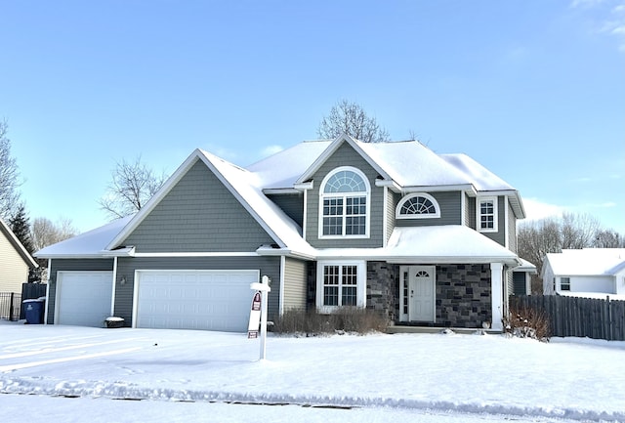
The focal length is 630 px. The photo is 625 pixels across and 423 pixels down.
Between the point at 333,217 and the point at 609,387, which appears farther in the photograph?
the point at 333,217

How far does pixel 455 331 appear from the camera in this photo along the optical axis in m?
19.8

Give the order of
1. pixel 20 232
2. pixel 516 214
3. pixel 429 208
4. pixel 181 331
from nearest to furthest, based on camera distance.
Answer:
pixel 181 331, pixel 429 208, pixel 516 214, pixel 20 232

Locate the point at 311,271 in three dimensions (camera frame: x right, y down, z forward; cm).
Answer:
(-5, 206, 2181)

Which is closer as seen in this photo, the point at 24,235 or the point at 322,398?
the point at 322,398

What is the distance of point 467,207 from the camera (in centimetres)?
2330

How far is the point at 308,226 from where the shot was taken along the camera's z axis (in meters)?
22.1

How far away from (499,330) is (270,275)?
24.5ft

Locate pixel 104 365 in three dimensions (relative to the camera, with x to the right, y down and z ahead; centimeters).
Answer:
(-365, 272, 1110)

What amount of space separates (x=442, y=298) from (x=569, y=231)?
50898 millimetres

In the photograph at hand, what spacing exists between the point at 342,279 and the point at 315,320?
115 inches

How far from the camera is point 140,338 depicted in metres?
16.8

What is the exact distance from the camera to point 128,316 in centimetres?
2070

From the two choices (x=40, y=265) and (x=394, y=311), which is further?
(x=40, y=265)

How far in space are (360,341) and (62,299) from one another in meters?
12.1

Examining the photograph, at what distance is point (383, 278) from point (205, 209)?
20.8 feet

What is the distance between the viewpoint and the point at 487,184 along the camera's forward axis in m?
23.9

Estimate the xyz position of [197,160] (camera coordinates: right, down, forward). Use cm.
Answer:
(-379, -168, 2080)

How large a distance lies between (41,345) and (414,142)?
16.9 m

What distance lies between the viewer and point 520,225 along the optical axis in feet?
227

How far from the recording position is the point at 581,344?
63.8 feet

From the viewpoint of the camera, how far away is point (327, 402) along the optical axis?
814cm

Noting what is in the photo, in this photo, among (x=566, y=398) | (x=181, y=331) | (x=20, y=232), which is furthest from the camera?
(x=20, y=232)
